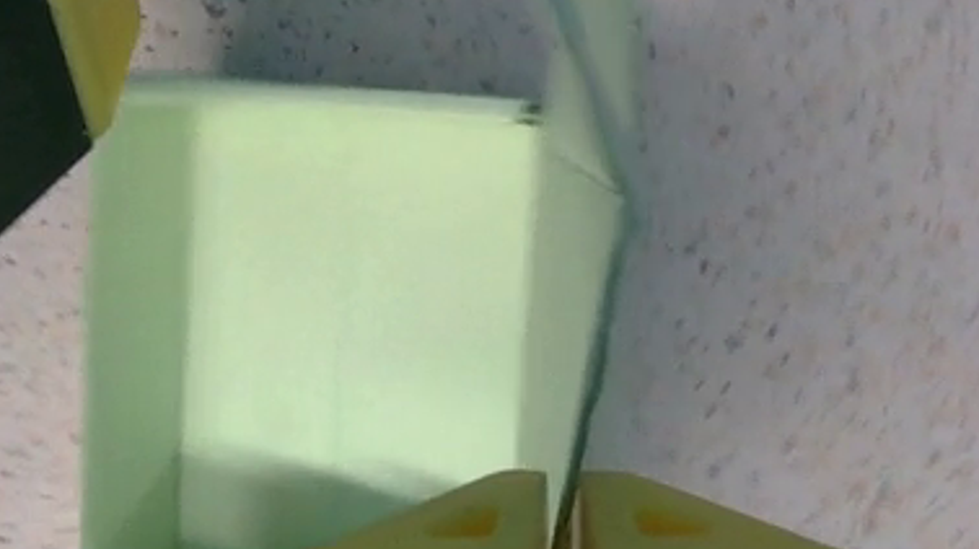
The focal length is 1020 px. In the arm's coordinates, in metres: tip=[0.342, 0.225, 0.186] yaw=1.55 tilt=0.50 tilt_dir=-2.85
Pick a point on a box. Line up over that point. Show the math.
Box: pixel (350, 288)
Going straight down, the gripper lands at: (670, 285)
Error right in the image ≈ -0.087 m
Error up in the image ≈ -0.002 m
Image right, in the arm's axes = (cos(yaw), sin(yaw)) = (cos(1.55), sin(1.55)) = (0.021, 1.000)
Image up, in the arm's axes = (-sin(yaw), cos(yaw)) = (-1.000, 0.021)
Move = error right × image right + error up × image up = -0.087 × (0.021, 1.000) + (-0.002) × (-1.000, 0.021) = (0.000, -0.087) m
Target = tip + move = (0.342, 0.225) + (0.000, -0.087) = (0.342, 0.138) m
Length of the move = √(0.000² + (-0.087)²) = 0.087 m
Lined up before the move (within 0.02 m)? 0.087 ≥ 0.02, so no
